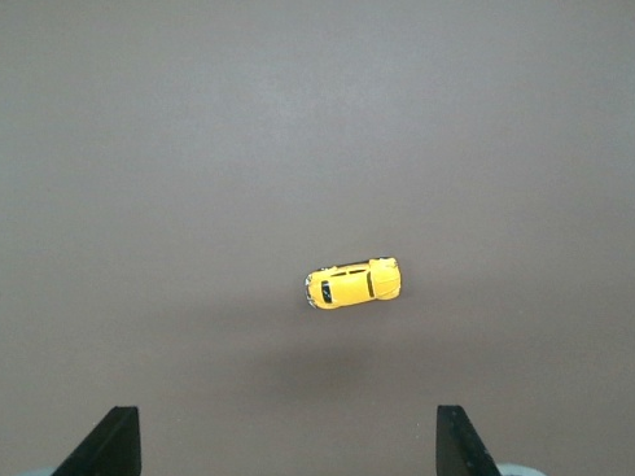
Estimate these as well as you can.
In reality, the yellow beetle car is 4.4 cm wide.
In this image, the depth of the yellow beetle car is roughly 56.3 cm.
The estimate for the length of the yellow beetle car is 10.8 cm.
